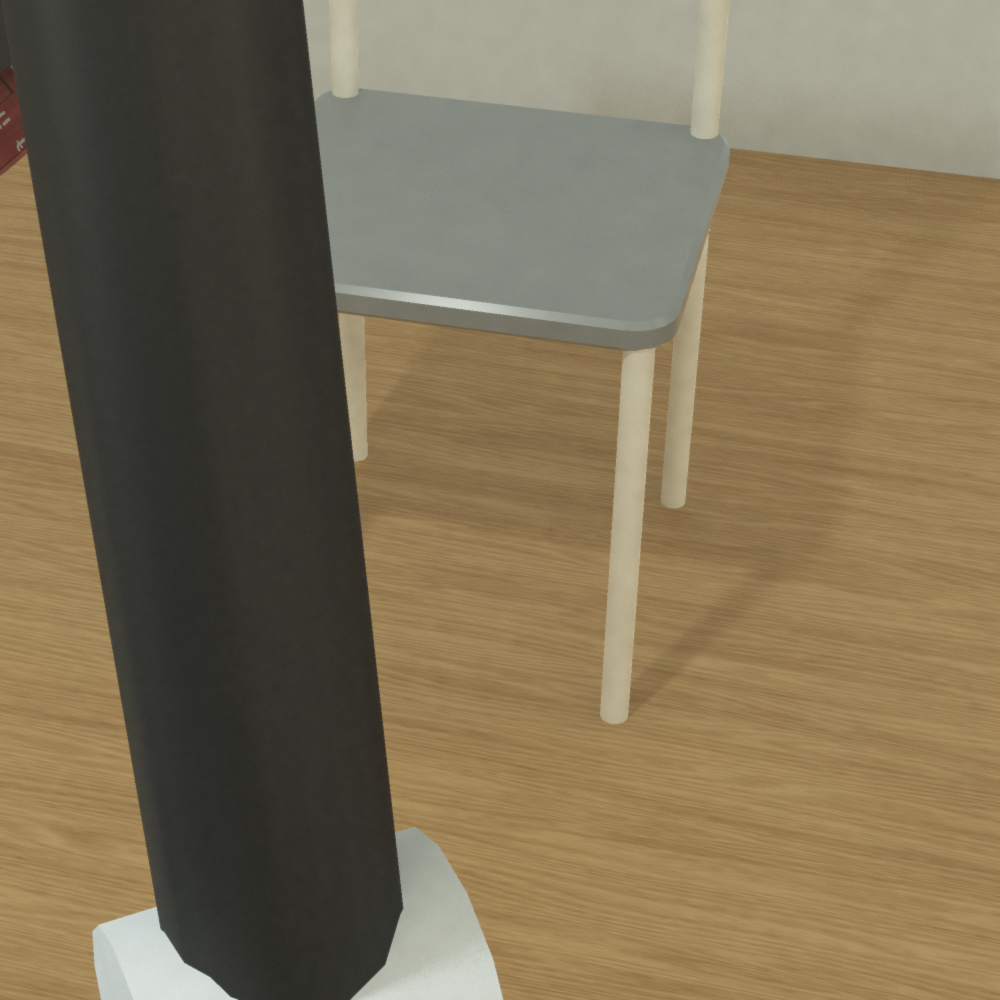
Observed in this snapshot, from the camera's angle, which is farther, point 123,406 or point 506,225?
point 506,225

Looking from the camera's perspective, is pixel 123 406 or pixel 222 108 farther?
pixel 123 406

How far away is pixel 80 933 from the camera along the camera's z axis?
174.1 centimetres

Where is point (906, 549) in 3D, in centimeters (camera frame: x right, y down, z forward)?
(45.5, 5.5, 222.3)

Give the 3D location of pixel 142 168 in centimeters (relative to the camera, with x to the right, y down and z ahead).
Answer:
(-8.7, -8.1, 48.3)

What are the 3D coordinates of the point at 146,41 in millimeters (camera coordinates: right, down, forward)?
(-84, -108, 470)

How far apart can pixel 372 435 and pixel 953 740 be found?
2.628 ft

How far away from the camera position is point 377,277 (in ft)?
5.797

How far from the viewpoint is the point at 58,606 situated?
83.16 inches

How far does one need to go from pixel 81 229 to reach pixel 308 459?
3.32 inches

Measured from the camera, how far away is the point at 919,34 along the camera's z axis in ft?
9.491

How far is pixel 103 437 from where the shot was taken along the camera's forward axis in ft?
1.711

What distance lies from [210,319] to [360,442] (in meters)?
1.834

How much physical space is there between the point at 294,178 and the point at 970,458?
6.465 ft

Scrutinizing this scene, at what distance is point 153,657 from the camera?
54.5 centimetres

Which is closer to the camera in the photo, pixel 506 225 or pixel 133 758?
pixel 133 758

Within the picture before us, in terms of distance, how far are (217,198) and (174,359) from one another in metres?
0.043

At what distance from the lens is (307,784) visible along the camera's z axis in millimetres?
560

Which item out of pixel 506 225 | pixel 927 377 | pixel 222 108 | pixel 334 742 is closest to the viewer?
pixel 222 108

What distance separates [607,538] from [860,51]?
42.22 inches

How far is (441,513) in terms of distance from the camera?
2263 mm

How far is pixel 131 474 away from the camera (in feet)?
1.710

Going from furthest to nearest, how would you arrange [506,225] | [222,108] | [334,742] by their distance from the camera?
[506,225], [334,742], [222,108]
